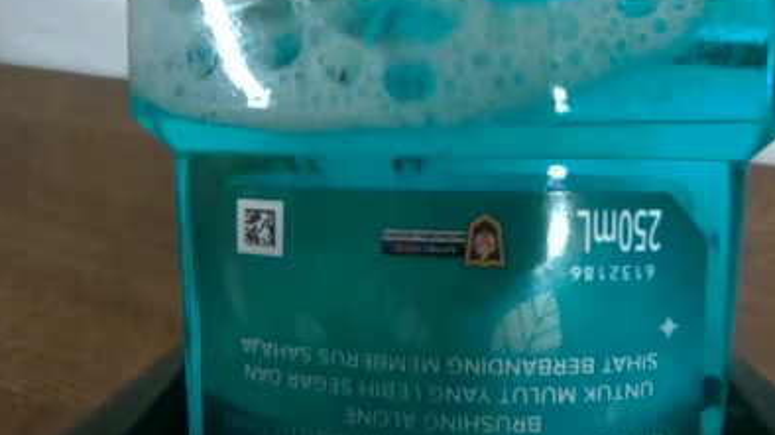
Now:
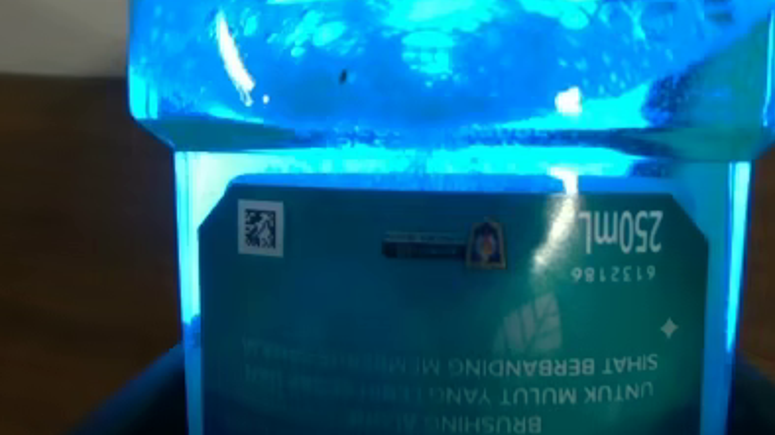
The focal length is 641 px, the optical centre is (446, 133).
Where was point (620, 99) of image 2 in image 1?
moved
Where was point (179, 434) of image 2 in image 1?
on the gripper
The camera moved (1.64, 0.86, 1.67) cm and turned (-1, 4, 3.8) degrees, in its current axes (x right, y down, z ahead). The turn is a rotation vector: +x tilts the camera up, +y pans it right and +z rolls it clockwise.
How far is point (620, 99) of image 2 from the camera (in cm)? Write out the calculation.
In image 1: it moved, so can't triangulate
Estimated depth ≈ 6.2 cm
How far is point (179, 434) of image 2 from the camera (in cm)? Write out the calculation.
In image 1: it moves with the camera, so can't triangulate
Estimated depth ≈ 7.7 cm
